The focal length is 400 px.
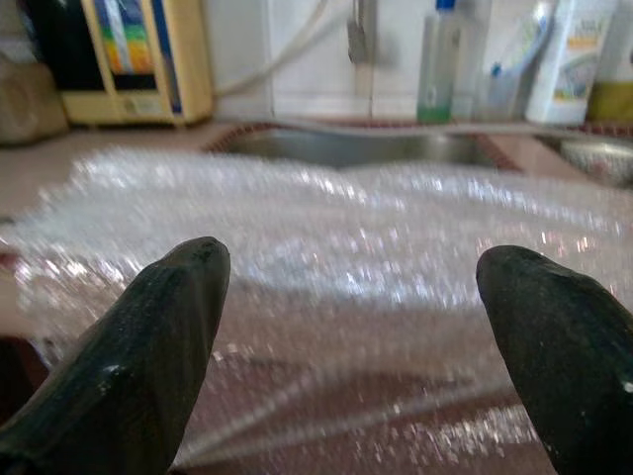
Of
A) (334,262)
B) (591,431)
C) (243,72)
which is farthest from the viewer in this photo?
(243,72)

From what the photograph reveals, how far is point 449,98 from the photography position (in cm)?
67.6

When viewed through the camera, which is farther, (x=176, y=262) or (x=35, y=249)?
(x=35, y=249)

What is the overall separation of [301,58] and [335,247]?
22.64 inches

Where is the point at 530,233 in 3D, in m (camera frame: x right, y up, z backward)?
(0.151, 0.000, -0.272)

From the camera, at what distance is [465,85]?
0.710 metres

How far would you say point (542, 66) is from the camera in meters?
0.637

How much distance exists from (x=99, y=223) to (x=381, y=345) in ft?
0.768

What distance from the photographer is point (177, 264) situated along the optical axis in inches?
3.08

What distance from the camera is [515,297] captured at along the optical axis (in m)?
0.084

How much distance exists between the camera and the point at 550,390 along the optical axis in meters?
0.072

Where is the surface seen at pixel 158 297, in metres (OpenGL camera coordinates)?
(-0.027, -0.011, -0.068)

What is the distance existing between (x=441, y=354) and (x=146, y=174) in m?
0.304

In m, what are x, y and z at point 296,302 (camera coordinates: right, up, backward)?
(-0.011, -0.045, -0.255)

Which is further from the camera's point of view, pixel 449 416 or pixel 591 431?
pixel 449 416

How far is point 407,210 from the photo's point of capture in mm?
301

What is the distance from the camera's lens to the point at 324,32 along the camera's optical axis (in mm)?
702

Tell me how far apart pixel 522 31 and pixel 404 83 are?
0.687 ft

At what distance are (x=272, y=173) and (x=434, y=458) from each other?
27.9 cm

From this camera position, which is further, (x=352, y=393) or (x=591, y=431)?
(x=352, y=393)

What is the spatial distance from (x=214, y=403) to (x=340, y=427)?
10.3 centimetres

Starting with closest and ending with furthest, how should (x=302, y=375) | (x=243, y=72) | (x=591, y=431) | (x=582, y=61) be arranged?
(x=591, y=431)
(x=302, y=375)
(x=582, y=61)
(x=243, y=72)

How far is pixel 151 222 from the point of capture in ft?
1.009
